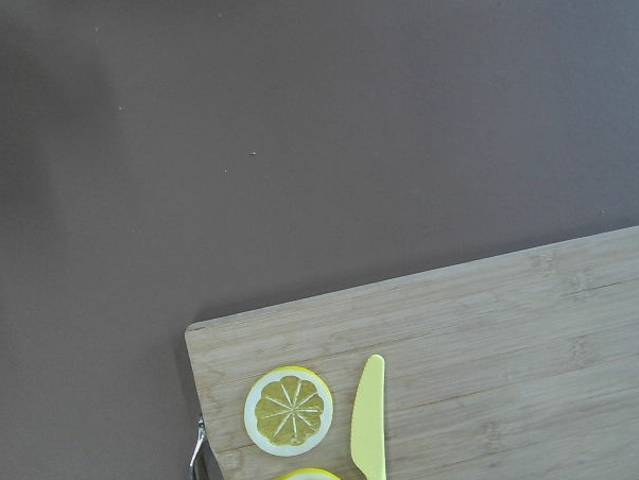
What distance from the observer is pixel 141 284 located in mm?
334

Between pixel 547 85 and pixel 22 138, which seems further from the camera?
pixel 547 85

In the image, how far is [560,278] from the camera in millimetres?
338

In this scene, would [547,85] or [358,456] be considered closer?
[358,456]

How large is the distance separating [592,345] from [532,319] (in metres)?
0.05

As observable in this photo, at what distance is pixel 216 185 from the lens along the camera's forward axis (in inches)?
13.18

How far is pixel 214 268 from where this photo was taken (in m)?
0.34

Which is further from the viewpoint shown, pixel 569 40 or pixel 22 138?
pixel 569 40

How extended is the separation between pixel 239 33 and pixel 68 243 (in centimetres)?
18.1

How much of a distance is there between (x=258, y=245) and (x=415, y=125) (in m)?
0.14

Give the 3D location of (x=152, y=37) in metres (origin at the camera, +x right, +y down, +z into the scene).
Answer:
(-0.111, -0.134, 0.327)

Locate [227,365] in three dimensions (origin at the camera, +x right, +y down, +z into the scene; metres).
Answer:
(-0.060, 0.083, 0.324)

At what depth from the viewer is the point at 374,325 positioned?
0.33m

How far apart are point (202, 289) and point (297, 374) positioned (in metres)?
0.09

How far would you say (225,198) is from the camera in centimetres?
33.5

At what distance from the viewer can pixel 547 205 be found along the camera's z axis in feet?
1.16

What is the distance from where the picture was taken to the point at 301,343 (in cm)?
32.7

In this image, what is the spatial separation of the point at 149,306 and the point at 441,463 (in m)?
0.23

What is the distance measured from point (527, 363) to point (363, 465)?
0.431ft

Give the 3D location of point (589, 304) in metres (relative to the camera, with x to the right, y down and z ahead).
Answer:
(0.187, 0.045, 0.340)

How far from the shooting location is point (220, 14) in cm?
33.0
